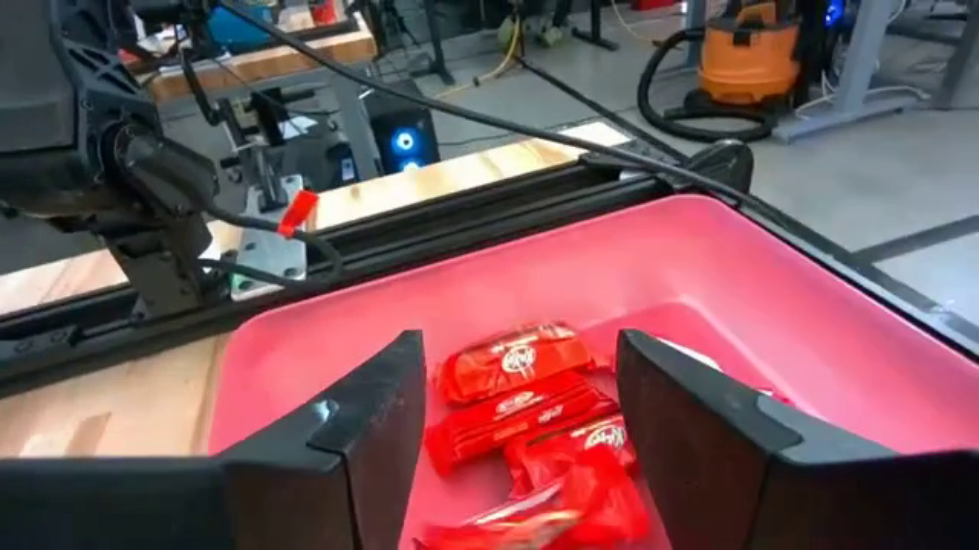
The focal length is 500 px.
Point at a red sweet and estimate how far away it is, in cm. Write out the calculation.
Pixel: (539, 350)
Endpoints: (435, 382), (581, 341)
Apparent size = √((581 − 435)² + (382 − 341)²) = 152 px
Physical size ≈ 7.9 cm
Depth = focal length × physical size ÷ apparent size = 500 × 7.9 ÷ 152 = 26.0 cm
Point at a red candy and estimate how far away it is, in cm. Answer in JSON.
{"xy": [542, 451], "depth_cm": 21.2}
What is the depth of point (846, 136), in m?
2.26
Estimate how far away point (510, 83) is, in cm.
341.9
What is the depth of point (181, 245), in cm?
31.1
